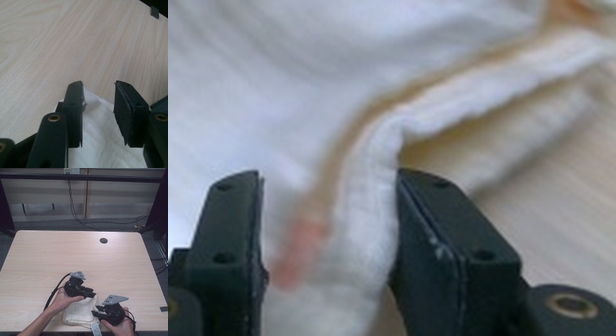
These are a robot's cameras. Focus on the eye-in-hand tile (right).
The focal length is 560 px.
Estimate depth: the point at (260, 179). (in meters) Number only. 0.094
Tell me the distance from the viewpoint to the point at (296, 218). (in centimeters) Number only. 10.4
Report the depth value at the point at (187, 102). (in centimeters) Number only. 13.4
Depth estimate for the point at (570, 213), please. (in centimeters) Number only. 13.2
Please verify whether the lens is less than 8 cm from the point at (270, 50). no
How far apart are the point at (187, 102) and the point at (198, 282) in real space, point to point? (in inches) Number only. 3.1
